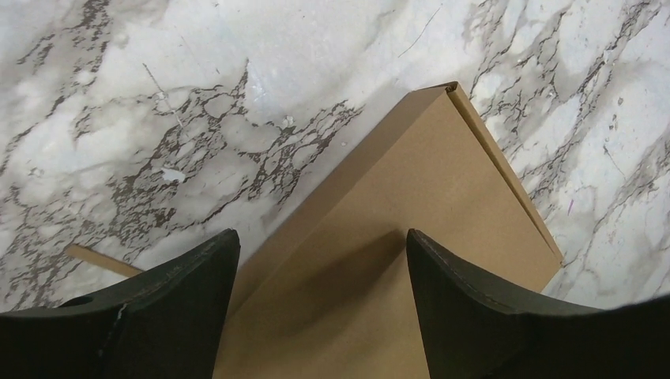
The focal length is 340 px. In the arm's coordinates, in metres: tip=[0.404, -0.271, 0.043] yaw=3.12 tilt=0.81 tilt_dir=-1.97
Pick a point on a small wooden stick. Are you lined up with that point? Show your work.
Small wooden stick: at (77, 252)
Spot straight below the gripper: (321, 236)
Error right in the picture ≈ -0.095 m
Error up in the picture ≈ -0.003 m
Picture right, in the arm's axes = (cos(yaw), sin(yaw)) = (cos(3.12), sin(3.12)) = (-1.000, 0.022)
Picture up, in the arm's axes = (-sin(yaw), cos(yaw)) = (-0.022, -1.000)
Move = error right × picture right + error up × picture up = -0.095 × (-1.000, 0.022) + (-0.003) × (-0.022, -1.000) = (0.095, 0.001) m
New position = tip + move = (0.404, -0.271) + (0.095, 0.001) = (0.499, -0.270) m
Distance to move = √(0.095² + 0.001²) = 0.095 m
Lined up (within 0.02 m)? 0.095 ≥ 0.02, so no
